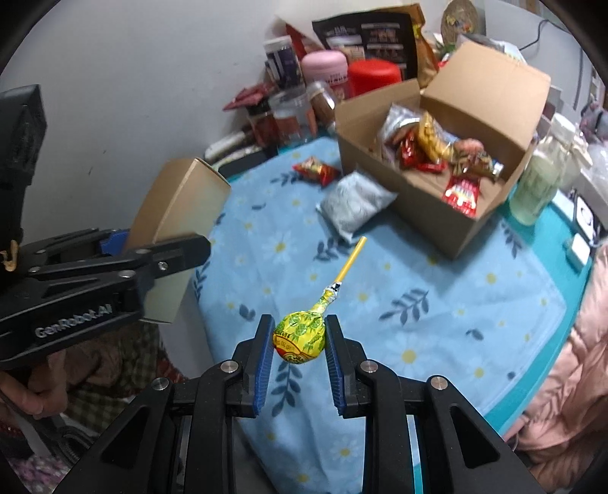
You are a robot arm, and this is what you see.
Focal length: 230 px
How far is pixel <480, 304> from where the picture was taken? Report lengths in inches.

8.6 inches

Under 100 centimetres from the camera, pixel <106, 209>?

yep

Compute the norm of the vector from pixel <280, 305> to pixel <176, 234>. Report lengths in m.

0.187 metres

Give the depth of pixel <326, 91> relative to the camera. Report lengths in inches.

15.2 inches

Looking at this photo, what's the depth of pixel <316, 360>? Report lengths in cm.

23.7 centimetres

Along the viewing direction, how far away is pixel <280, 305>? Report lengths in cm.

28.6 centimetres

